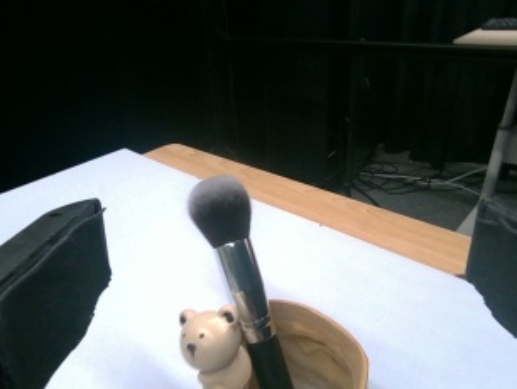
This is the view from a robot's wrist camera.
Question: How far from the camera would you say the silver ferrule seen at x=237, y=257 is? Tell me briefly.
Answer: I'd estimate 181 millimeters.

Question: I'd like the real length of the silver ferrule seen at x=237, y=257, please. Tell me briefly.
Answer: Roughly 49 millimeters.

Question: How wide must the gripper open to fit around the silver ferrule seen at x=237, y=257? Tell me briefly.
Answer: It measures about 16 millimeters.

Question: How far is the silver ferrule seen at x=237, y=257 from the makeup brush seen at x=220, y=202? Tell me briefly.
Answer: Close to 29 millimeters.

